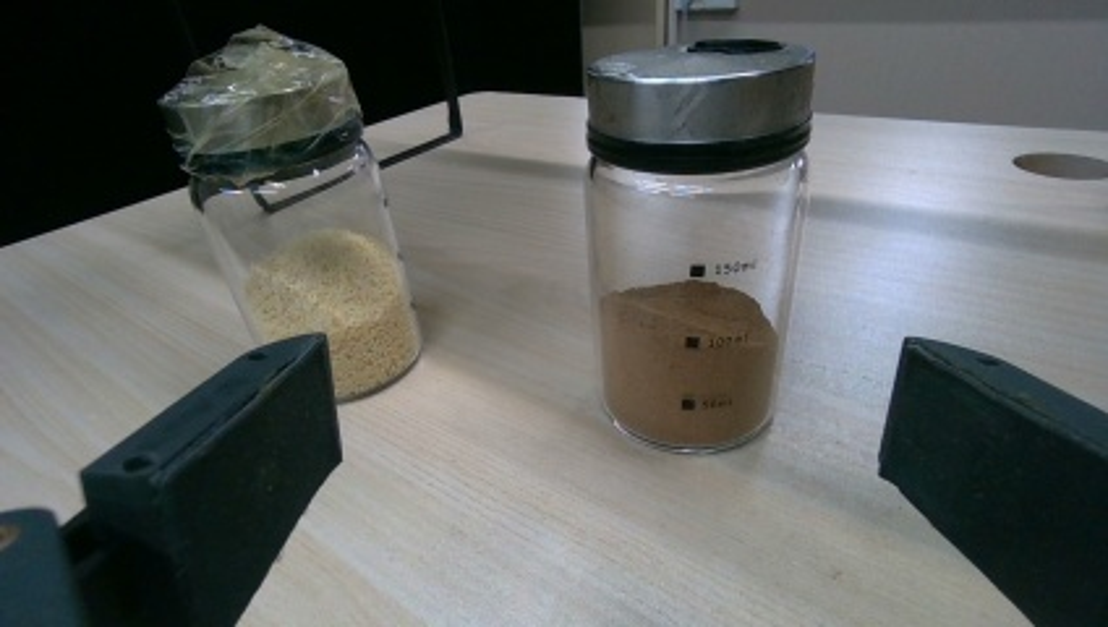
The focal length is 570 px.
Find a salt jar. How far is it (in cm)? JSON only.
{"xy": [262, 111], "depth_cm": 15.6}
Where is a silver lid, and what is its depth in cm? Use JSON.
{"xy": [717, 90], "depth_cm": 11.8}
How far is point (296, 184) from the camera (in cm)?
16.8
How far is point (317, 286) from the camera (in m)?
0.185
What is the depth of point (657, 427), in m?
0.171
